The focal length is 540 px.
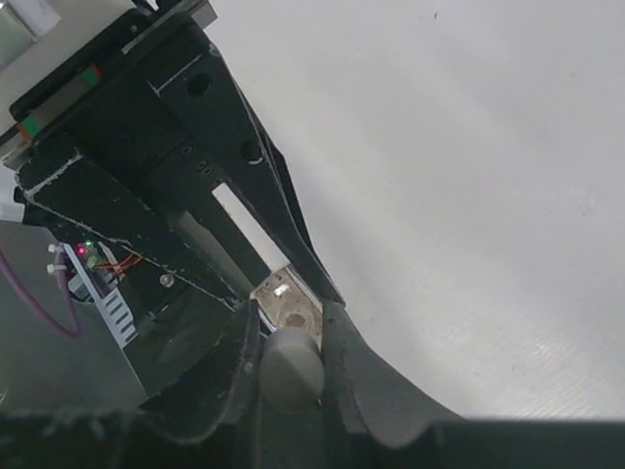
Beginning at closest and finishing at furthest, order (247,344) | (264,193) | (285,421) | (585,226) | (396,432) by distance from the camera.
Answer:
(396,432) → (247,344) → (264,193) → (585,226) → (285,421)

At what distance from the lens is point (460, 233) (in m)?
0.455

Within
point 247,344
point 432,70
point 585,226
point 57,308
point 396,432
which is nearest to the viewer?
point 396,432

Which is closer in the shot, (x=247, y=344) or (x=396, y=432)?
(x=396, y=432)

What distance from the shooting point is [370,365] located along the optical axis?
0.097 m

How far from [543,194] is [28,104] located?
391 mm

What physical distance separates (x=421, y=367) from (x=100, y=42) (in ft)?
1.177

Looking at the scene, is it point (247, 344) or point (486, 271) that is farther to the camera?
point (486, 271)

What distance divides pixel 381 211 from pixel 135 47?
34.5 cm

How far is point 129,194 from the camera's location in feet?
0.568

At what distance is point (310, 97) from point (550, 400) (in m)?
0.339

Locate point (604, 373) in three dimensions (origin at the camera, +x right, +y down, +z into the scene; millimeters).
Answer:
(214, 102, 396)

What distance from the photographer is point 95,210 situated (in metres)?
0.169

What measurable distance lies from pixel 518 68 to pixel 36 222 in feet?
1.413

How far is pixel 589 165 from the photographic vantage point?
435 mm

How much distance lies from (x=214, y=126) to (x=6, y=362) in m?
0.522

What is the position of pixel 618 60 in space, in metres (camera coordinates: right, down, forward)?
(0.250, -0.142, 0.448)

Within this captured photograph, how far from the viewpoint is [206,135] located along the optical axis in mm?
174

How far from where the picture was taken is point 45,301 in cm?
57.2

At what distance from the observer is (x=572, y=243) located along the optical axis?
425 mm

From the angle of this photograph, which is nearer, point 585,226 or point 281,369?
point 281,369

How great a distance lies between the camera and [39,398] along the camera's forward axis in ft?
1.778

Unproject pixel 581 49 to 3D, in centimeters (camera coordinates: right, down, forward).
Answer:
(22.5, -15.5, 46.0)
